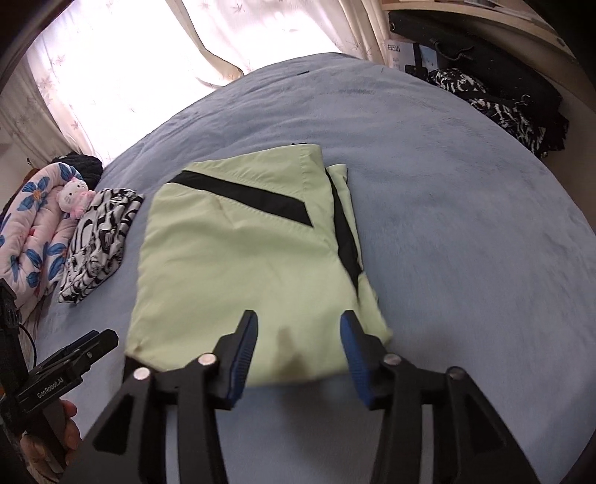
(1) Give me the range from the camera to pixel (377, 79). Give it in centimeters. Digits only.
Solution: 42.8
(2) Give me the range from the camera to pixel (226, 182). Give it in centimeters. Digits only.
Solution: 28.1
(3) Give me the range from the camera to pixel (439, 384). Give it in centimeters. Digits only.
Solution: 6.2
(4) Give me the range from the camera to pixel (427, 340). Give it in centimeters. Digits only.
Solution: 15.4
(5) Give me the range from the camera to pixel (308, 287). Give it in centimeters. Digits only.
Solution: 18.1
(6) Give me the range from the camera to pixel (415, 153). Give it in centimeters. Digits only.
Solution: 26.4
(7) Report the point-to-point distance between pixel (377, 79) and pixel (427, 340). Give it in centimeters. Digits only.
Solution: 60.1
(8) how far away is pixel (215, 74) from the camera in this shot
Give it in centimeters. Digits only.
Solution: 80.4
